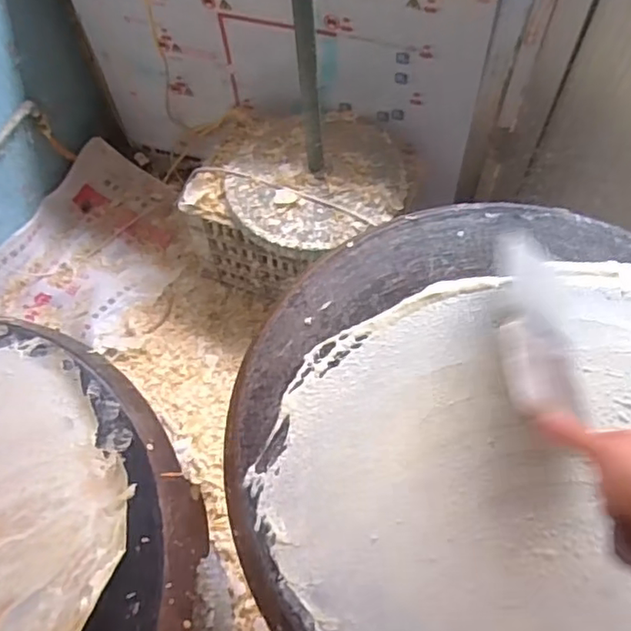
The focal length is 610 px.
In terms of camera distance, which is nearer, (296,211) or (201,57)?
(296,211)

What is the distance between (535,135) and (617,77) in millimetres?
252

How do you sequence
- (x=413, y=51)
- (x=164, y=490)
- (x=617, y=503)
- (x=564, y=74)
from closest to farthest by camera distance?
(x=617, y=503) < (x=164, y=490) < (x=564, y=74) < (x=413, y=51)

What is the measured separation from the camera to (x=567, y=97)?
124.0 centimetres

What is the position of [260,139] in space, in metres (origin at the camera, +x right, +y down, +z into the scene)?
(-0.134, -0.429, 1.478)

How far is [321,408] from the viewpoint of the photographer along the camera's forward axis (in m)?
0.66

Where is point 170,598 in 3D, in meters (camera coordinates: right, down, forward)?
(-0.140, 0.272, 0.583)

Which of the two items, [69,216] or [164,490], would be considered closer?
[164,490]

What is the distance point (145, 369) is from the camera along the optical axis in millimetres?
1543

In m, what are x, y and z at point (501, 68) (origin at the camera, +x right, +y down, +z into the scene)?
(0.400, -0.532, 1.303)

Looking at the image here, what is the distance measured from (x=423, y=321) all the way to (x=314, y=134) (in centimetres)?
70.7

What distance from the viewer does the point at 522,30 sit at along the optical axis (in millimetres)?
1219

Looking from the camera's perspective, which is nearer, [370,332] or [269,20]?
[370,332]

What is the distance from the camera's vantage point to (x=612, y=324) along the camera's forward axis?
711 mm

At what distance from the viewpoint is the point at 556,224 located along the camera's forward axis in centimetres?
80.5

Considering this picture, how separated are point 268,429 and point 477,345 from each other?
255 mm

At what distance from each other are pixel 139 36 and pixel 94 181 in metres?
0.47

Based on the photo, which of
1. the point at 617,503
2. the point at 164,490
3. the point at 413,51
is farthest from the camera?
the point at 413,51

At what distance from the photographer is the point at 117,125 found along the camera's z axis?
6.169 ft

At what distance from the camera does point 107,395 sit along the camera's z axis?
0.69 m

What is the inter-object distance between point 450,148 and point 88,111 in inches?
42.52

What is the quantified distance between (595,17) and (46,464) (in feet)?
3.76

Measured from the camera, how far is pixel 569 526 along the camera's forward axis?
58.9 cm
